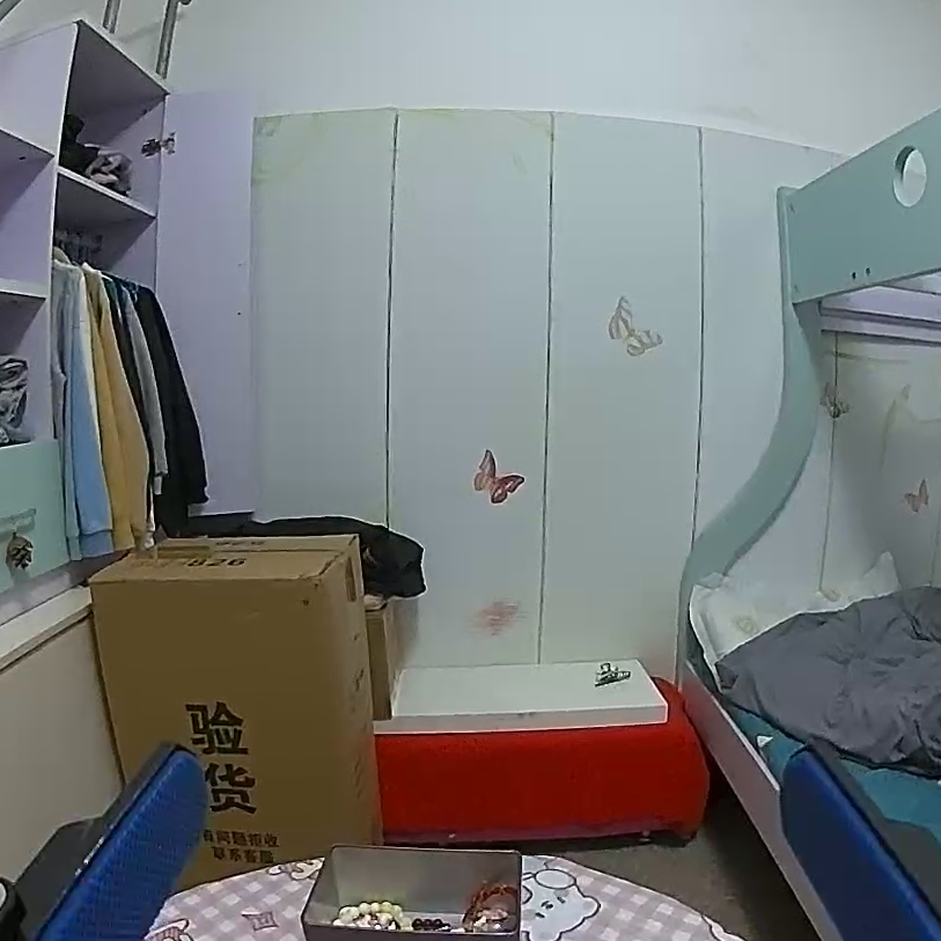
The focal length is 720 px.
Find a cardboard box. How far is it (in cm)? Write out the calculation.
Pixel: (386, 620)
Edge pixels: (387, 600), (387, 718)
Span in pixels = 718 − 600 = 118 px
Real span ≈ 26.8 cm
Distance from the camera = focal length × real span ÷ span in pixels = 720 × 26.8 ÷ 118 = 163.5 cm
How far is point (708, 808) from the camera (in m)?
1.77
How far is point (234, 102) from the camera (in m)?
1.49
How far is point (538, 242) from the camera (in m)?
1.67
